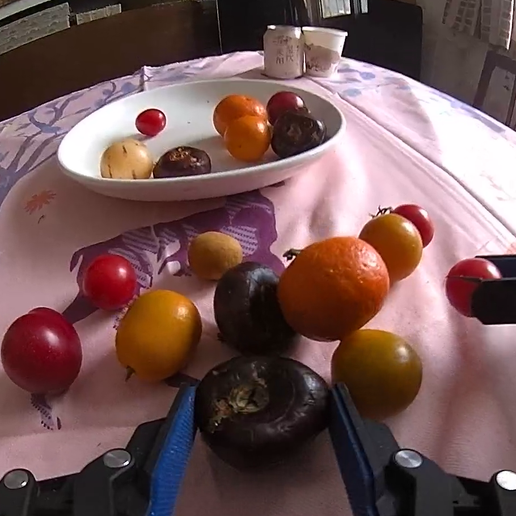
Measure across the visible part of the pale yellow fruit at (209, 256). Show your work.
True size: about 2.8 cm
Endpoints: (191, 270), (233, 238)
Apparent size = sqrt((233 - 191)^2 + (270 - 238)^2) = 53 px
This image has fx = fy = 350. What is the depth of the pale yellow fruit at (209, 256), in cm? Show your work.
Depth = focal length * true size / apparent size = 350 * 2.8 / 53 = 18.5 cm
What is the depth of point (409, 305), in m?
0.177
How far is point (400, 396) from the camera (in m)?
0.117
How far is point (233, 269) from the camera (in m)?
0.151
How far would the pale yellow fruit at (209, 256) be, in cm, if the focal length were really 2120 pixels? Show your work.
Depth = focal length * true size / apparent size = 2120 * 2.8 / 53 = 112.0 cm
